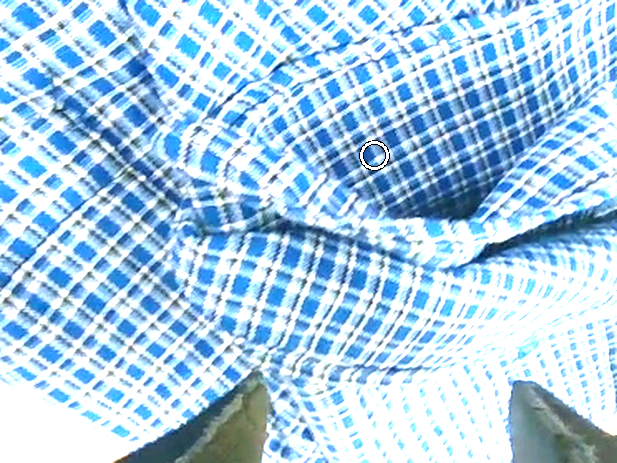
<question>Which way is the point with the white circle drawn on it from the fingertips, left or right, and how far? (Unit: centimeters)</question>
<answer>0.4 cm to the left</answer>
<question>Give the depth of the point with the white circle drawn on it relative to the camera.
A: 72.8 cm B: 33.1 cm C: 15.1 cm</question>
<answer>C</answer>
